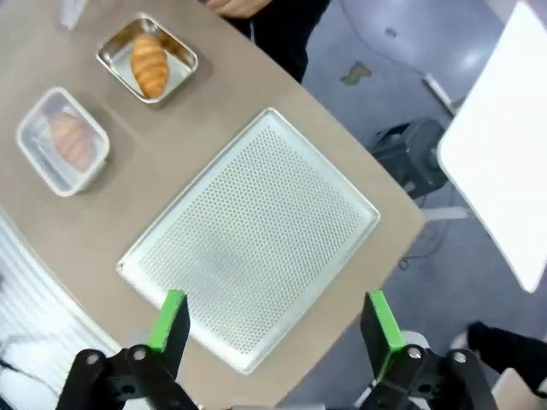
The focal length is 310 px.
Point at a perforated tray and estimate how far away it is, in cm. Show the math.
Pixel: (257, 247)
Edges: (190, 185), (315, 299)
Span in pixels = √((315 − 190)² + (299 − 185)²) = 169 px
True span ≈ 30.7 cm
Depth = focal length × true span / span in pixels = 310 × 30.7 / 169 = 56.3 cm
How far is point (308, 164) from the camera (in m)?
0.574
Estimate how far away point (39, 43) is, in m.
0.474
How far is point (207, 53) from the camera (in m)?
0.548
